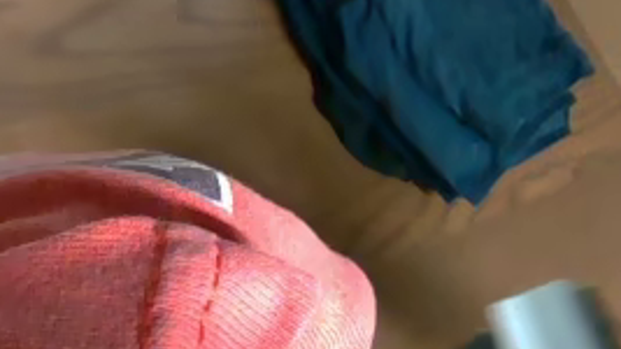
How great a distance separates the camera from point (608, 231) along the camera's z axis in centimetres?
84.6

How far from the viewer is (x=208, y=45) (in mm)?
639

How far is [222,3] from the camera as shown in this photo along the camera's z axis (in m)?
0.667

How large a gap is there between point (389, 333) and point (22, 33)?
1.220 ft

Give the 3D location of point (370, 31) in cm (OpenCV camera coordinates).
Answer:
(4.6, -11.7, 62.8)

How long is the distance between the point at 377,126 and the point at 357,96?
31 mm

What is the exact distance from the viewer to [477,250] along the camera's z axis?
72.1cm

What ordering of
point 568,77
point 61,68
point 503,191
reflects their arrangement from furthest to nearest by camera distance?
point 503,191, point 568,77, point 61,68

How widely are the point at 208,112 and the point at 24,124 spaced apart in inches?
6.06

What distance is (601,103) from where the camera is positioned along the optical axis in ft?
3.081

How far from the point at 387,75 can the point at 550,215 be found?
0.272 metres

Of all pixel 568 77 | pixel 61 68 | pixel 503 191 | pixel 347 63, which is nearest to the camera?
pixel 61 68

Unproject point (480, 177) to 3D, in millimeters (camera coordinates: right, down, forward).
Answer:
(136, 2, 655)

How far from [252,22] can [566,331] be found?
1.619 feet

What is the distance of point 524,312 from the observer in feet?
0.813

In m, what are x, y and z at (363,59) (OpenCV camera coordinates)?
(0.041, -0.094, 0.631)

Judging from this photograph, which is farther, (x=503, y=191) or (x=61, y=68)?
(x=503, y=191)

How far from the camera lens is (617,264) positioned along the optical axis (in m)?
0.835

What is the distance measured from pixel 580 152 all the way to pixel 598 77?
0.132m

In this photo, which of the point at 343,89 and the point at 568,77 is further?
the point at 568,77

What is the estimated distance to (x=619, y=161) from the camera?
91.2 centimetres

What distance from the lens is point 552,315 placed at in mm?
243
